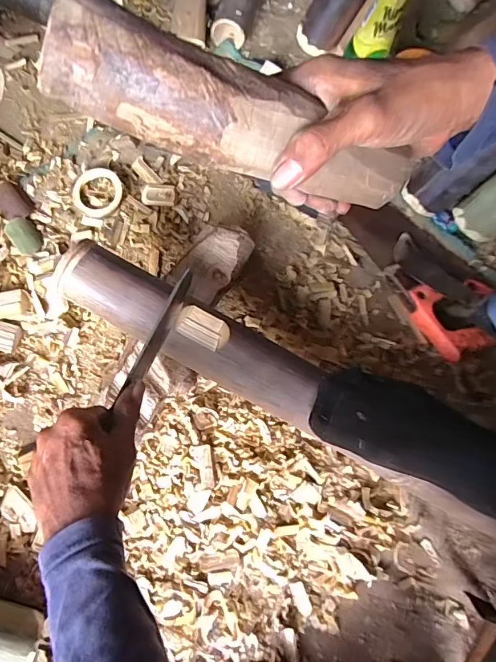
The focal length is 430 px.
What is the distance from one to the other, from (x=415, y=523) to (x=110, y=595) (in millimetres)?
407

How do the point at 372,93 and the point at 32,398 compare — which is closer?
the point at 372,93

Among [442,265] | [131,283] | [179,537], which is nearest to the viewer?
[131,283]

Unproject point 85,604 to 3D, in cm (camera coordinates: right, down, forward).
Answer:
(-10.9, 17.9, 26.6)

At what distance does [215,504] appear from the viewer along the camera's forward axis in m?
0.517

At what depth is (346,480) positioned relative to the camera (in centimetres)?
56.5

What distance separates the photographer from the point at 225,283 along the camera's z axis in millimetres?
539

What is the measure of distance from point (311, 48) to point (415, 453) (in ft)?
2.003

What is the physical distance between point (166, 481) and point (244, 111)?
416 mm

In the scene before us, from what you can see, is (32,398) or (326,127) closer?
(326,127)

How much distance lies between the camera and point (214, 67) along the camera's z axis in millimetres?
264

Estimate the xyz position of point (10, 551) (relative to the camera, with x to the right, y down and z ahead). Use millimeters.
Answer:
(-277, 254, 447)

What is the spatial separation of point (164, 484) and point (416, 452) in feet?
0.901

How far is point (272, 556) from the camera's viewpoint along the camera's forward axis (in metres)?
0.519

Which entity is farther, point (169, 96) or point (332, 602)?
point (332, 602)

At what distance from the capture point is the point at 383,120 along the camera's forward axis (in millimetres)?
277

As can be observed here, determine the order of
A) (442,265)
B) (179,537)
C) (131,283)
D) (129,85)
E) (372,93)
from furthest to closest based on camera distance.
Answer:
(442,265)
(179,537)
(131,283)
(372,93)
(129,85)

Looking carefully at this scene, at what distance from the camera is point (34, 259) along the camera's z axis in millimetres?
541

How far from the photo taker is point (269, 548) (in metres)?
0.519

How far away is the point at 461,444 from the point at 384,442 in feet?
0.223

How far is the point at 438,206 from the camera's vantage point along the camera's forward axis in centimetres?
65.9

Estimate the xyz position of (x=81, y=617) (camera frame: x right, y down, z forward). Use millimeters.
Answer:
(-111, 186, 262)

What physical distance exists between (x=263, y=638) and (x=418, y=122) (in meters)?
0.519
